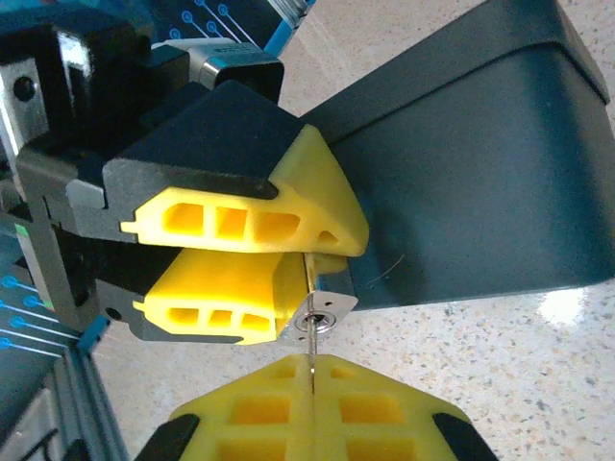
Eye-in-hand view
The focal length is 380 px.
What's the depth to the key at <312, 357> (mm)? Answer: The depth is 88 mm.
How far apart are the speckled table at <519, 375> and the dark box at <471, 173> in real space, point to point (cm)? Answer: approx 16.1 cm
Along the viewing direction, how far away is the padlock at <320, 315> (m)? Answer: 0.105 m, roughly.
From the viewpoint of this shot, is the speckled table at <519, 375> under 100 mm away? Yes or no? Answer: No
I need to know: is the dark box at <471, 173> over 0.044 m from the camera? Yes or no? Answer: Yes
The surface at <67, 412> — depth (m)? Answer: Looks like 0.521 m.
